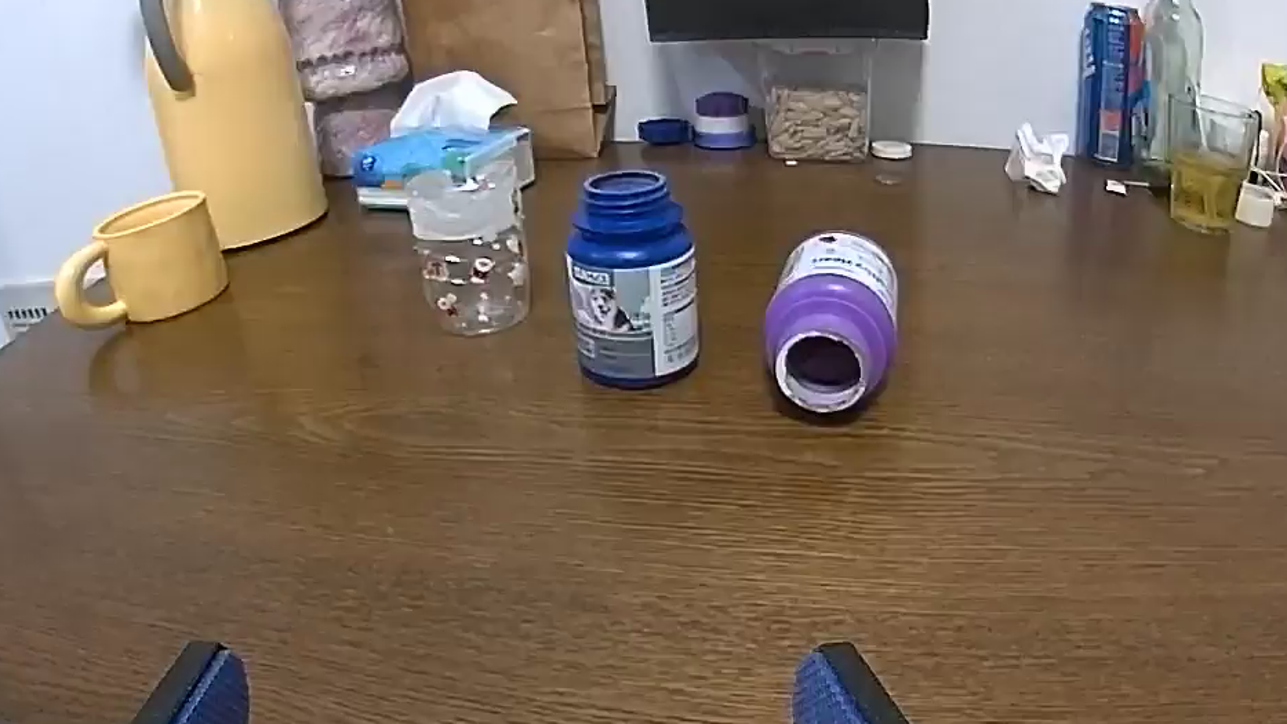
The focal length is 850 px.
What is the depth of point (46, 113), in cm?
111.7
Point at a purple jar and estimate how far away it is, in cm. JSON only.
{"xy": [828, 322], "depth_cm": 35.0}
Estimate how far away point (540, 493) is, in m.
0.364
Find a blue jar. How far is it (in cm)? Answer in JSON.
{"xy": [629, 253], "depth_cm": 39.0}
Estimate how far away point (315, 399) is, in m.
0.463
